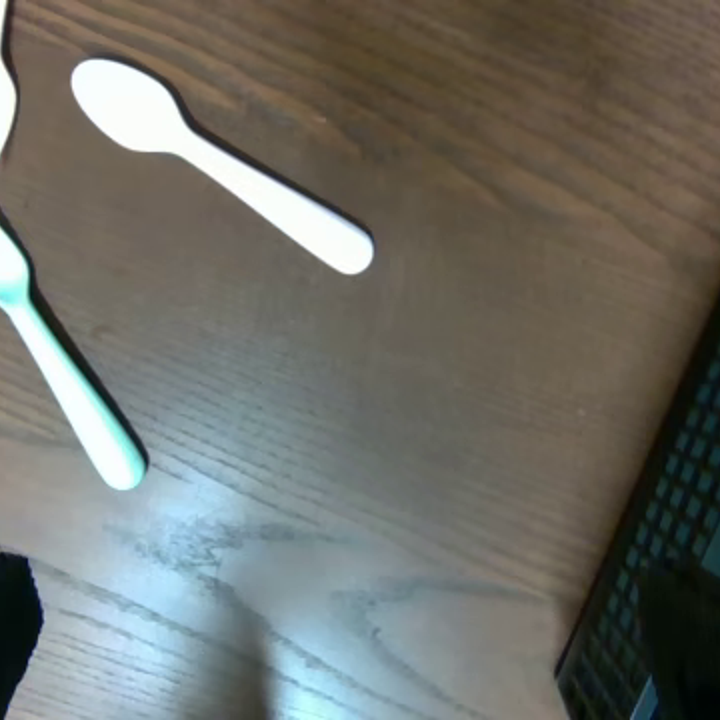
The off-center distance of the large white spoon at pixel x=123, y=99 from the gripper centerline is 4 inches left.
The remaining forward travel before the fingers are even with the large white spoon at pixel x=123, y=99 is 10 inches.
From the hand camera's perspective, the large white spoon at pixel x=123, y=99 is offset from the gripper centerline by 2 inches up.
